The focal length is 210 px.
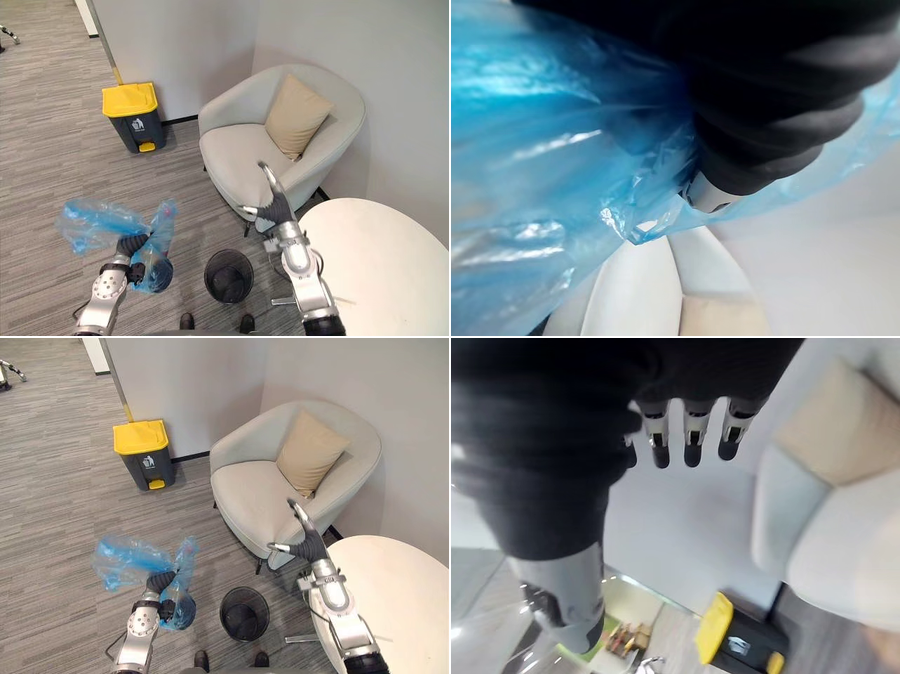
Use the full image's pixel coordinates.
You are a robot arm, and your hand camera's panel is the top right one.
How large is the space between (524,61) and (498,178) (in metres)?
0.058

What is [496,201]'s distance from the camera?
0.352ft

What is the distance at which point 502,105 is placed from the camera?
0.304 ft

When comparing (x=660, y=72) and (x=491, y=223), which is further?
(x=491, y=223)

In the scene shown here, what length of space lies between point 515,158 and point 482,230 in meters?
0.041

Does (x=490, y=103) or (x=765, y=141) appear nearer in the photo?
(x=765, y=141)

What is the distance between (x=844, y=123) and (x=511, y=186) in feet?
0.475

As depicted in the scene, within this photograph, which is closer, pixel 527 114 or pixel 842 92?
pixel 842 92

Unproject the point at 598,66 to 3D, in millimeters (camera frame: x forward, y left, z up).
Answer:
(90, 35, 46)

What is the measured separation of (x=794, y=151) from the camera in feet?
0.234

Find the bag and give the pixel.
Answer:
[543, 140]

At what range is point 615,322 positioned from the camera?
0.504 m

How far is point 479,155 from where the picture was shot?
98mm

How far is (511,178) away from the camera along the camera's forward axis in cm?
10.8

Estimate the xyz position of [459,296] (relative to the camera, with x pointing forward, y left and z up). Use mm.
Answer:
(100, 106, -58)

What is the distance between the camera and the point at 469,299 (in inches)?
4.12

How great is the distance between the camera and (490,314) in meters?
0.117

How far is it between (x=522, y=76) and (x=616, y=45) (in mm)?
46
